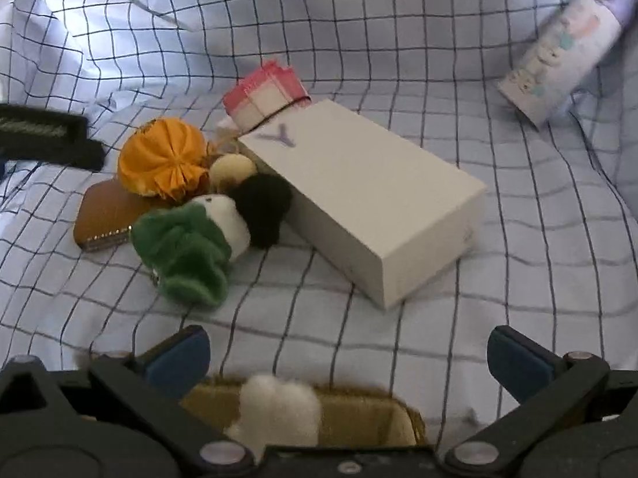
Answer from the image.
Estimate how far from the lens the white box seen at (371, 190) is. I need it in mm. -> 272 mm.
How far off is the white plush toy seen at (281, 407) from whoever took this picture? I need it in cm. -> 21 cm.
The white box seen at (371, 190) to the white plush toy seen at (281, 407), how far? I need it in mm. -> 141 mm.
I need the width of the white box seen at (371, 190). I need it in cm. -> 10 cm.
